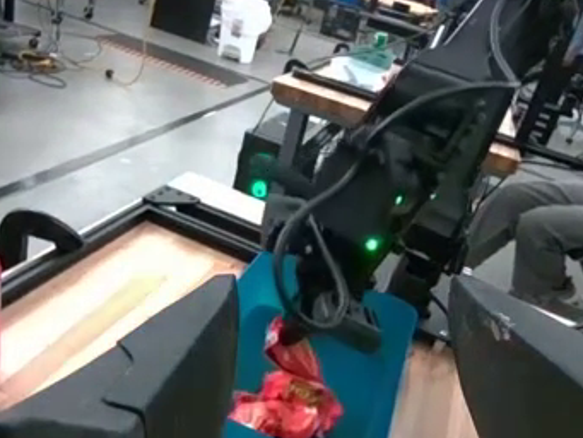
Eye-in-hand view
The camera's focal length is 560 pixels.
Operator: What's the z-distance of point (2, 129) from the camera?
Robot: 3008 millimeters
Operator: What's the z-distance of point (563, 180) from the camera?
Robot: 1804 millimeters
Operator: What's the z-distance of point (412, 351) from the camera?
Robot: 646 millimeters
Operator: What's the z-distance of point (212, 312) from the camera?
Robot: 86 millimeters
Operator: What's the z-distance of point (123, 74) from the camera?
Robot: 4398 millimeters
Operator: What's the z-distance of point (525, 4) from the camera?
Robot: 490 millimeters
